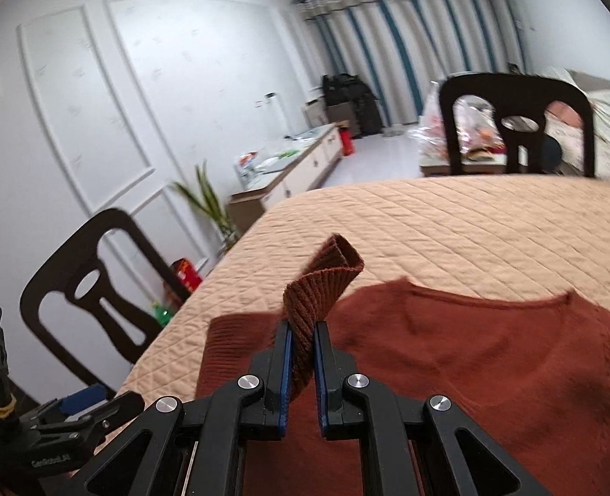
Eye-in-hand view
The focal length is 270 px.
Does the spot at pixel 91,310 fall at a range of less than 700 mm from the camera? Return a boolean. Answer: true
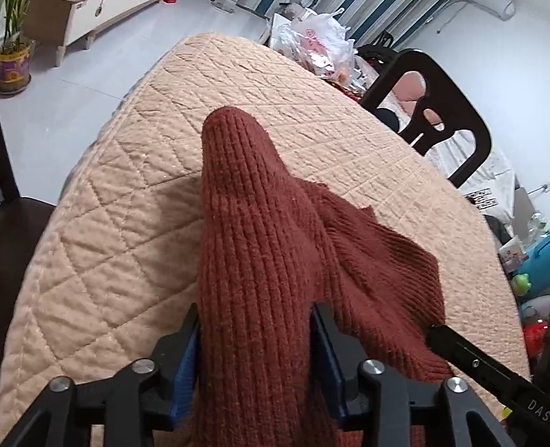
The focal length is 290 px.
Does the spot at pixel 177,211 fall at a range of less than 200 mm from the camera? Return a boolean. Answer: true
